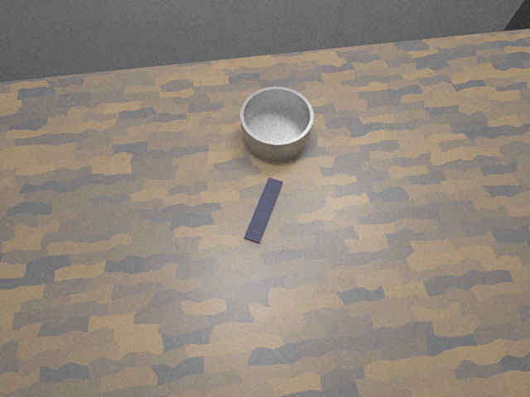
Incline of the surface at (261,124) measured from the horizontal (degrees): 0
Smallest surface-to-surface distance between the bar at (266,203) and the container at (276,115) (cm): 2.0
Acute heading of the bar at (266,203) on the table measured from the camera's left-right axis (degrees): 70
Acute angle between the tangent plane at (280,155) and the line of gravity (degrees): 5
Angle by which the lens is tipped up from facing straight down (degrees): 26
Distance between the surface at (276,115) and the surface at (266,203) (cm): 10.4
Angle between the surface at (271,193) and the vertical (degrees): 90
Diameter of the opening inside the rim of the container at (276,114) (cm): 6.4
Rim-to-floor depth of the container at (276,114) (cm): 2.8
